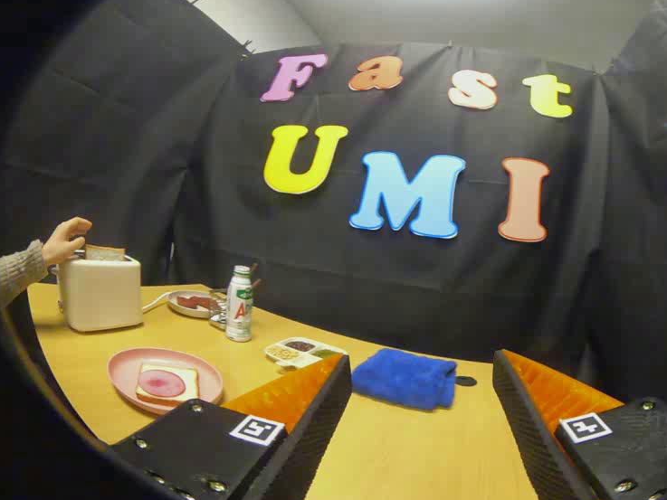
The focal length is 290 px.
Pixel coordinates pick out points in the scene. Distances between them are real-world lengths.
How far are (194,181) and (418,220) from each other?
3.255ft

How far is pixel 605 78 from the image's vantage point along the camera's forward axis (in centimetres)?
48.1

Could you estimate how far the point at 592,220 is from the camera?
574 millimetres

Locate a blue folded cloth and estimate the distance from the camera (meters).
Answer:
(404, 377), 0.453 meters

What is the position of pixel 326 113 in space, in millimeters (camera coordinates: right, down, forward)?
(-61, -572, 981)

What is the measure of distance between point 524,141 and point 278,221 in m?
0.87

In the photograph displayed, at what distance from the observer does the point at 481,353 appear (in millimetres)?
727

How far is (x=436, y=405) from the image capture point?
42.1 centimetres

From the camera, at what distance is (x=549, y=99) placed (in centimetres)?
64.1

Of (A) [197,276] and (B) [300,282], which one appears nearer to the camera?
(B) [300,282]

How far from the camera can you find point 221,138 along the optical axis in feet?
3.71

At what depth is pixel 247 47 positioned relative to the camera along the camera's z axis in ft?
3.72

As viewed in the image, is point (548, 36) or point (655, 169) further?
point (548, 36)

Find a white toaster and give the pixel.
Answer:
(101, 292)

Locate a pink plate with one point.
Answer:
[125,372]

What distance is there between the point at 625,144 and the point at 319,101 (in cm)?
109.4

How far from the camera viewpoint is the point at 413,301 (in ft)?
2.66

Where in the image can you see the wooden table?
[399,472]

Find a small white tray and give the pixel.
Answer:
[301, 350]

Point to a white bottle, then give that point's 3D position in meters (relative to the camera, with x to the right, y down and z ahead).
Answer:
(239, 305), at (-0.229, 0.146, 0.649)

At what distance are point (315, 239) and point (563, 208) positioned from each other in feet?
2.55

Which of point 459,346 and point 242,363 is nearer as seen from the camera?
point 242,363

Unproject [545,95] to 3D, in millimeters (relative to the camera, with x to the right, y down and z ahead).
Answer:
(664, -611, 648)
